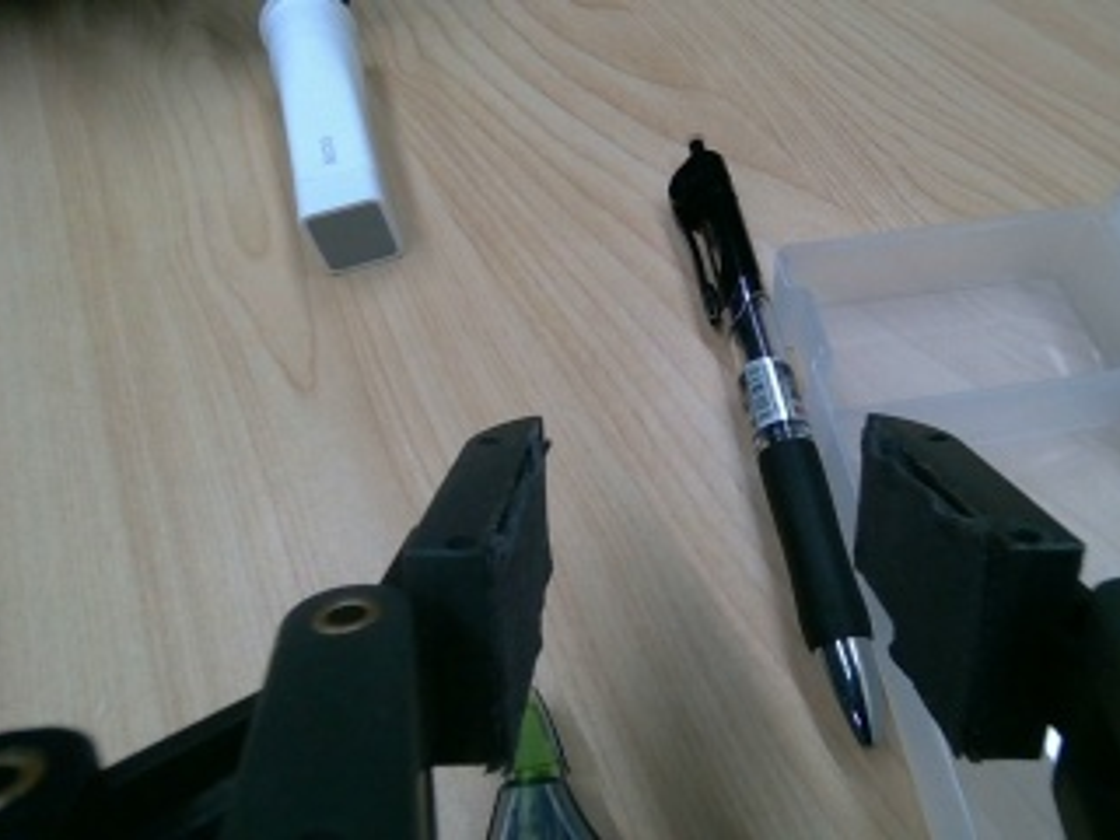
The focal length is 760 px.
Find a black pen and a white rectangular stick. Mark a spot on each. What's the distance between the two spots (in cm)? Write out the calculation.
Black pen: pixel (775, 435), depth ≈ 14.5 cm
White rectangular stick: pixel (323, 134), depth ≈ 18.3 cm
Offset across the image ≈ 12.5 cm
Depth offset = 18.3 − 14.5 = 3.8 cm
Total distance = √(offset across the image² + depth offset²) = √(12.5² + 3.8²) = 13.1 cm
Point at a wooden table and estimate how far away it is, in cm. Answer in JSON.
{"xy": [110, 435], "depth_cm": 16.3}
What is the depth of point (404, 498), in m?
0.15
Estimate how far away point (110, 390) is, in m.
0.17
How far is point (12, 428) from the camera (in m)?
0.17
